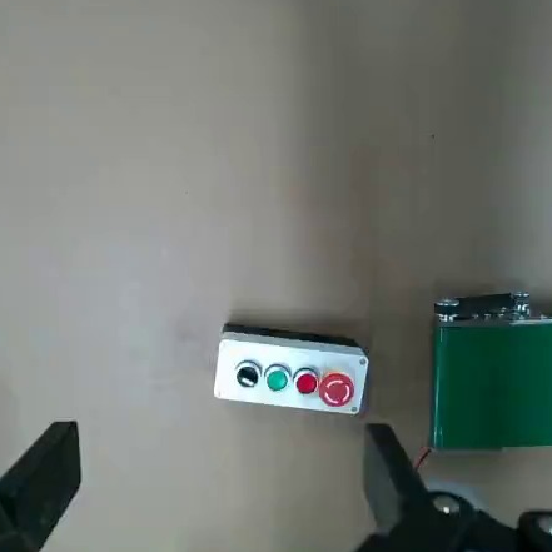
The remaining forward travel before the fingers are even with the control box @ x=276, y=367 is 380 millimetres.
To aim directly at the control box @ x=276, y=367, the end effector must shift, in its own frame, down.
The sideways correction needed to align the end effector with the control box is 30 millimetres to the right.
